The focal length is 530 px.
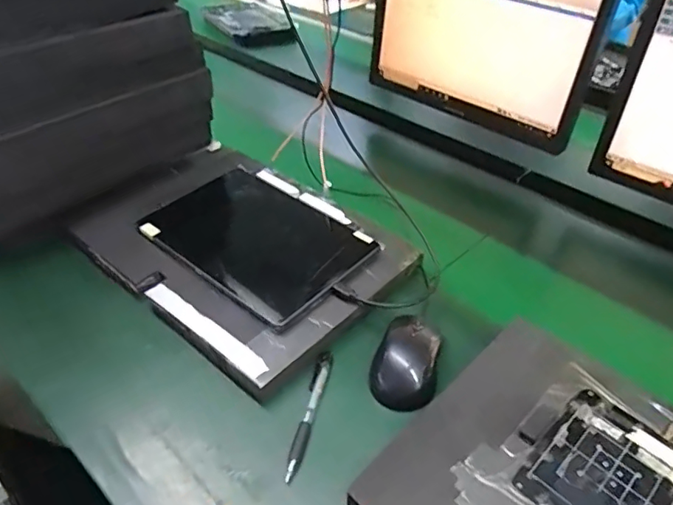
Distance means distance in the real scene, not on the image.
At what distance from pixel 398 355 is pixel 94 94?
427mm

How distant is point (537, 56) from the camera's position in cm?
83.8

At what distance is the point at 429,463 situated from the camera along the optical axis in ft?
1.406

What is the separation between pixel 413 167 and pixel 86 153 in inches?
22.92

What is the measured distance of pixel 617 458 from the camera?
1.424 feet

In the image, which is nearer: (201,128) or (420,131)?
(201,128)

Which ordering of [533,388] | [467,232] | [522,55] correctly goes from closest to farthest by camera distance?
[533,388] < [467,232] < [522,55]

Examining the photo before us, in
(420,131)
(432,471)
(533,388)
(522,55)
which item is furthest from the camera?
(420,131)

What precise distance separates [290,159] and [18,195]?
0.336m

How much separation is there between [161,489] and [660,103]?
2.293ft

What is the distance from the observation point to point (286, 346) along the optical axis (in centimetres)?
51.7

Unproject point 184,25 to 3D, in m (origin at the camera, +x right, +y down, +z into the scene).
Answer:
(-0.180, -0.270, 0.632)

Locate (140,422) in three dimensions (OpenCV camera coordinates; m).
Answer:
(-0.177, 0.154, 0.480)

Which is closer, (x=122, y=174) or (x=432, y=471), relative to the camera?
(x=432, y=471)

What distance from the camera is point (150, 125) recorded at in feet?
2.105

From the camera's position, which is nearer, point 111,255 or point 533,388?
point 533,388

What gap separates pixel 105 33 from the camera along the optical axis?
57.2 centimetres

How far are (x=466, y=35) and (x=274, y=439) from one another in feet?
2.262

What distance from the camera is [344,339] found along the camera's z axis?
561 mm

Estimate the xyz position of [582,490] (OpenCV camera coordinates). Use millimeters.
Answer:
(192, 186, 415)

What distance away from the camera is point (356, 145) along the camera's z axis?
0.973 metres

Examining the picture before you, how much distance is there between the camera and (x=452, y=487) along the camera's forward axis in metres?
0.414

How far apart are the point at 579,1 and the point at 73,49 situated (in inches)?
23.59
